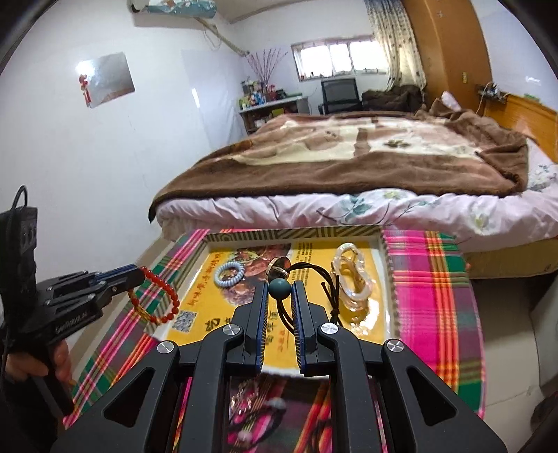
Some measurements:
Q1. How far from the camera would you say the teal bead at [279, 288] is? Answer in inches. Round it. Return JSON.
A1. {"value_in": 5}

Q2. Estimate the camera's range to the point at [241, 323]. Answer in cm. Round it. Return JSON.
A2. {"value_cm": 9}

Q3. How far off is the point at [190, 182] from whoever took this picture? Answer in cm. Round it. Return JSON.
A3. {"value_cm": 80}

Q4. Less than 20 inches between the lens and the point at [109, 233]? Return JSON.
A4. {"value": false}

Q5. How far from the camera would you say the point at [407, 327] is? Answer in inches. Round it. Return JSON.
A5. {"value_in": 8}

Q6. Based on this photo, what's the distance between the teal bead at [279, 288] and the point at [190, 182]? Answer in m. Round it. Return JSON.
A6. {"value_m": 0.80}

